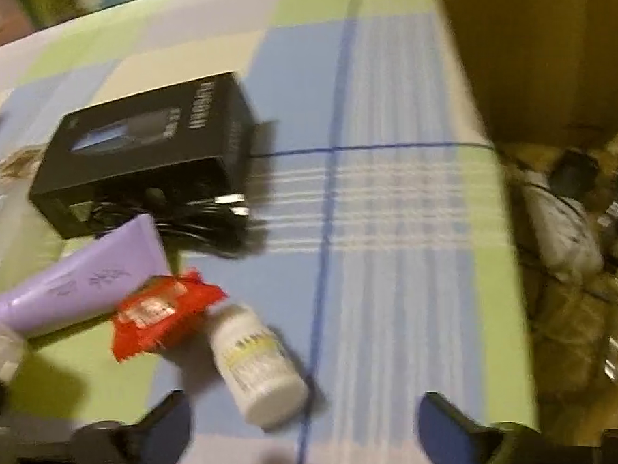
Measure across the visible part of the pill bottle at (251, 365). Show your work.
Real size ≈ 2.7 cm
Edges: (224, 381), (285, 347)
Size in the image = √((285 - 224)² + (381 - 347)²) = 70 px
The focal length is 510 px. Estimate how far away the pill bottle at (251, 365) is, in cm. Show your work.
Distance = focal length × real size / size in the image = 510 × 2.7 / 70 = 19.7 cm
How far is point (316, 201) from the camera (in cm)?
27.3
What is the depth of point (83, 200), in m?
0.272
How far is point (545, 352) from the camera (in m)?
0.488
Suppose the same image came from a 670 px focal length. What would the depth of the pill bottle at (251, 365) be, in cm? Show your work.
Distance = focal length × real size / size in the image = 670 × 2.7 / 70 = 25.8 cm
